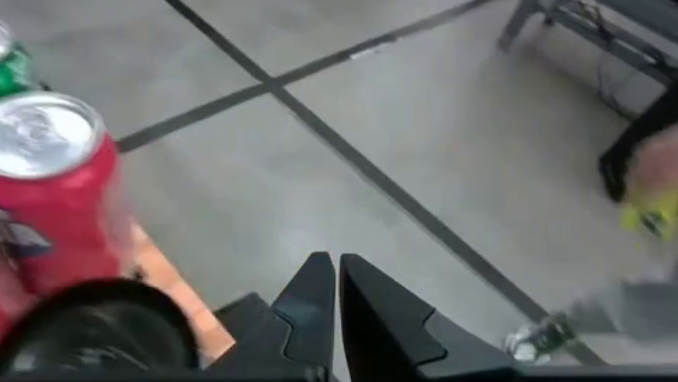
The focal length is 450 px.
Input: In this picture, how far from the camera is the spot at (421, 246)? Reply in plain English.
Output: Somewhere near 1.7 metres.
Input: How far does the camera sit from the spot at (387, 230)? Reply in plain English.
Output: 1.7 metres or so.
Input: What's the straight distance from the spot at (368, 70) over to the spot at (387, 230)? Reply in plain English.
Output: Roughly 1.0 metres in a straight line.
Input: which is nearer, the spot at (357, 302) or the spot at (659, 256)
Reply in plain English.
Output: The spot at (357, 302) is the nearer one.
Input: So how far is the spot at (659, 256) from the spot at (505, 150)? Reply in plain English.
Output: About 0.7 metres.
